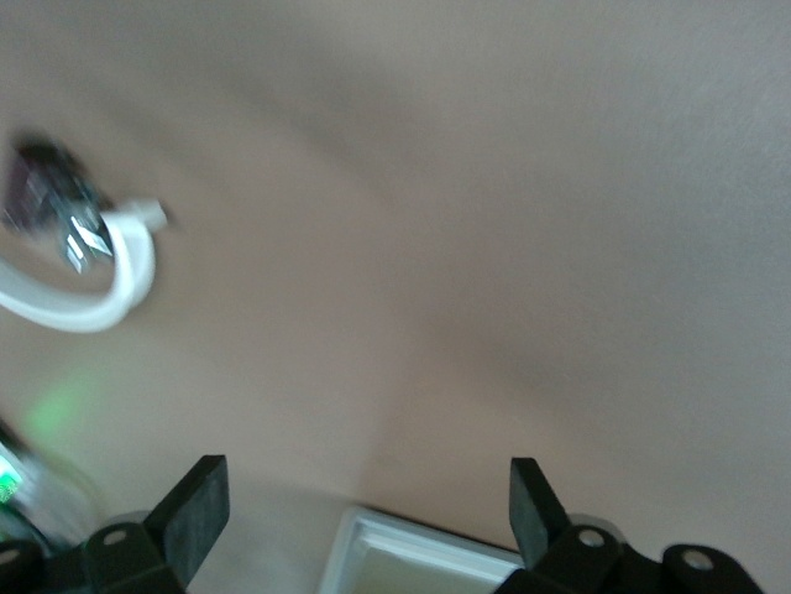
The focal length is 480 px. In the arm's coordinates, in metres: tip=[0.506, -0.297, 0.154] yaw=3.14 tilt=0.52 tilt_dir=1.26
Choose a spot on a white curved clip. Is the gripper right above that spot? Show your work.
White curved clip: pixel (47, 306)
Where the gripper would land: (425, 260)
Gap right in the image ≈ -0.284 m
Gap up in the image ≈ -0.052 m
Image right, in the arm's axes = (cos(yaw), sin(yaw)) = (cos(3.14), sin(3.14)) = (-1.000, 0.002)
Image up, in the arm's axes = (-sin(yaw), cos(yaw)) = (-0.002, -1.000)
Move = gap right × image right + gap up × image up = -0.284 × (-1.000, 0.002) + (-0.052) × (-0.002, -1.000) = (0.284, 0.051) m
Target = tip + move = (0.506, -0.297) + (0.284, 0.051) = (0.790, -0.246) m
Length of the move = √(0.284² + 0.051²) = 0.289 m
Lined up (within 0.02 m)? 0.289 ≥ 0.02, so no
